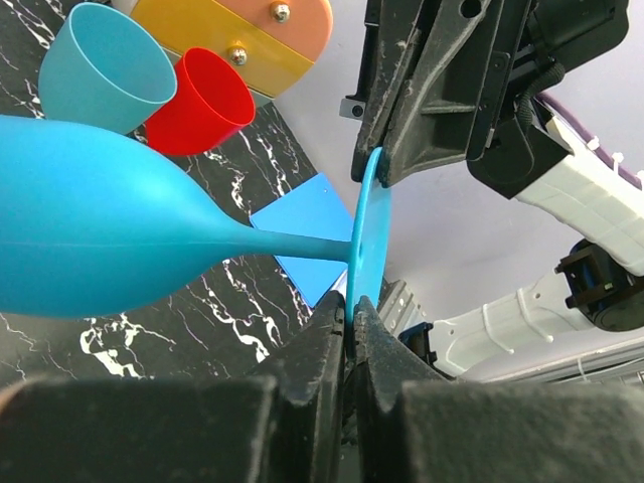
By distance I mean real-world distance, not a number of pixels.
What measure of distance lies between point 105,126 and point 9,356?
0.191 metres

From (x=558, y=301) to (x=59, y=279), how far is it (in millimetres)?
471

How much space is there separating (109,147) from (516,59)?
24.6cm

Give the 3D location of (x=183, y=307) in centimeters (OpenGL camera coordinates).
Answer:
(-14.9, -7.2, -48.2)

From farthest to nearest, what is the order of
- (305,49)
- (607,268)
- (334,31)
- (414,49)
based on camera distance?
(334,31) → (305,49) → (607,268) → (414,49)

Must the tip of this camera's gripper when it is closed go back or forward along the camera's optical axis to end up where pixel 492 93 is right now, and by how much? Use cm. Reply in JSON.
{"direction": "forward", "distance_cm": 4.8}

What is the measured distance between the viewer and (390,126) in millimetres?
150

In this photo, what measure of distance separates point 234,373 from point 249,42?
38.4 centimetres

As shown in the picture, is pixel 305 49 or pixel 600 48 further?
pixel 305 49

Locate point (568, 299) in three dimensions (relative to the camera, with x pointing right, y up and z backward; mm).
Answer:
(267, -63, -450)

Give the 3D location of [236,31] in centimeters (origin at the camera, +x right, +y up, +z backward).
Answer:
(-9.5, 23.7, -50.0)

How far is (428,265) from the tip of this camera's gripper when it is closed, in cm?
74.9

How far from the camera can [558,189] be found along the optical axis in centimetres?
32.8

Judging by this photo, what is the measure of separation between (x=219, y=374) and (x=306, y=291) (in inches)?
8.05

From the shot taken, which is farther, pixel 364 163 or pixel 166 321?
pixel 166 321

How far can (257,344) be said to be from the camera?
0.540 metres

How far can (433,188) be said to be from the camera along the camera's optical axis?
80.3 centimetres

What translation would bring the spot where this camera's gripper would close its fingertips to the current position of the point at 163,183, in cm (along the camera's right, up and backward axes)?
(-6.3, 3.9, -0.6)

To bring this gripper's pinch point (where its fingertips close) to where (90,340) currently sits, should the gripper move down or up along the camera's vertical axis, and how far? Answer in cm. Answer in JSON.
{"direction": "down", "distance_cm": 6.8}

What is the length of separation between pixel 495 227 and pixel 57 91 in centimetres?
68.9

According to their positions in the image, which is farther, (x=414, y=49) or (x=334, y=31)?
(x=334, y=31)

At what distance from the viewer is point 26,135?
14.9cm

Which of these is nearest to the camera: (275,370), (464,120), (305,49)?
(275,370)

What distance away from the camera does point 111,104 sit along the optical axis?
330 millimetres

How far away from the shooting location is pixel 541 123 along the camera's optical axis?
31.0 cm

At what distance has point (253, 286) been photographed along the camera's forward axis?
57.7 centimetres

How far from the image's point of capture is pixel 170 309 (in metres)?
0.470
